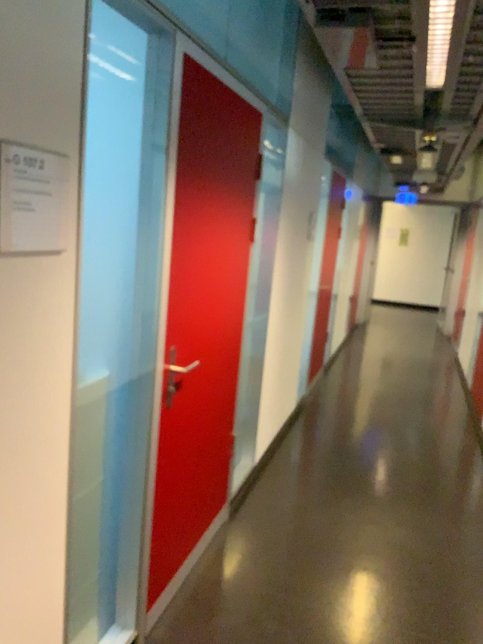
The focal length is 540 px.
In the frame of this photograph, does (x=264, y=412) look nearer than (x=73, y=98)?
No

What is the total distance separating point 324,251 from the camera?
4.91 meters

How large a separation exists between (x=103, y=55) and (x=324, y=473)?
2882mm

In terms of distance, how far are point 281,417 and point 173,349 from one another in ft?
7.81

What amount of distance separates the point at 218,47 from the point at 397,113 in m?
1.11

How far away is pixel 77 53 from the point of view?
3.97 ft

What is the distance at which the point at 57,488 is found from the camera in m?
1.37

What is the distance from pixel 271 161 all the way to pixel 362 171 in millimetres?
2332

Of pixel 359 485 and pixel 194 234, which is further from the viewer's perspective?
pixel 359 485

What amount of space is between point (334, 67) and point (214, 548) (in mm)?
2247

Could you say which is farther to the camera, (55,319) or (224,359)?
(224,359)

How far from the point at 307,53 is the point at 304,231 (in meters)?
1.14

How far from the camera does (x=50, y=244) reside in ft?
3.94

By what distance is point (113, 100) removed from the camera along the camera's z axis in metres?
1.58

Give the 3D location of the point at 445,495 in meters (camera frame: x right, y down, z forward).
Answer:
(1.29, 1.14, 3.43)

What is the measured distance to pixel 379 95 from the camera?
2826 mm

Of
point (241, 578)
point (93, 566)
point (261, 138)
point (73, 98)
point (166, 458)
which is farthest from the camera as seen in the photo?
point (261, 138)

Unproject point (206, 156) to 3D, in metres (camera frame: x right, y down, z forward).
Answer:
(-0.13, -0.59, 2.03)

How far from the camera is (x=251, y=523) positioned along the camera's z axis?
9.53 ft

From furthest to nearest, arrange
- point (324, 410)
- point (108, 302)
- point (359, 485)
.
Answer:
point (324, 410) → point (359, 485) → point (108, 302)

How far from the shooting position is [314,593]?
7.89 ft

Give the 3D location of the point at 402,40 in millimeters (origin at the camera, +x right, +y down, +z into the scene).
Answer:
(580, -985, 1945)

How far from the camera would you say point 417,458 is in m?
3.97
